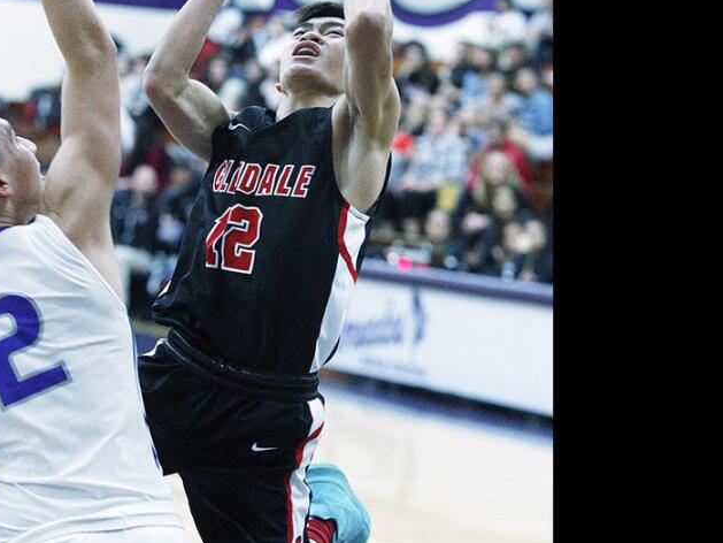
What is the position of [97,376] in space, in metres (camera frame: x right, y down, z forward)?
(-0.55, 0.22, 3.49)

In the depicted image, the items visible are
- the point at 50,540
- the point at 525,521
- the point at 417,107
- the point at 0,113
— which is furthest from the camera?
the point at 0,113

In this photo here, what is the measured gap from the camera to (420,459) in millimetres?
11212

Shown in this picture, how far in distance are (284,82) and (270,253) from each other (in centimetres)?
56

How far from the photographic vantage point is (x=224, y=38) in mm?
18478

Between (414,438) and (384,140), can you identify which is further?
(414,438)

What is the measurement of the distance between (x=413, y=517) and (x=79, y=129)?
20.9ft

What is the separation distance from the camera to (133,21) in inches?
857

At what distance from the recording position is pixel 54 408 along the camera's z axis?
11.4 ft

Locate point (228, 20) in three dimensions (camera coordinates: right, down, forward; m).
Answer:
(-1.50, -2.83, 19.08)

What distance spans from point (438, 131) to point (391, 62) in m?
9.57

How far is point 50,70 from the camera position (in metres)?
21.4

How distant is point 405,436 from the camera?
39.1 feet

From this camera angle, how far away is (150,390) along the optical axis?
15.6 ft

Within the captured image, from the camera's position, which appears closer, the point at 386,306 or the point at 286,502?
the point at 286,502

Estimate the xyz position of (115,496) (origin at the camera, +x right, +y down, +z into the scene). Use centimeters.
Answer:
(-50, 46, 347)

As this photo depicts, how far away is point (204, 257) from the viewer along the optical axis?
4.74m

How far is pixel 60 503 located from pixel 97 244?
1.83ft

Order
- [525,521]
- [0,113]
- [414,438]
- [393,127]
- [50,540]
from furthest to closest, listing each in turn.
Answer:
[0,113] > [414,438] > [525,521] > [393,127] > [50,540]

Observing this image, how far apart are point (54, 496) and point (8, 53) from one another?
18.2 meters

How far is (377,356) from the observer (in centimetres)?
1358

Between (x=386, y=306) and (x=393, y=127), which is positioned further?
(x=386, y=306)

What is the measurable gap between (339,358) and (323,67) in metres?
9.23
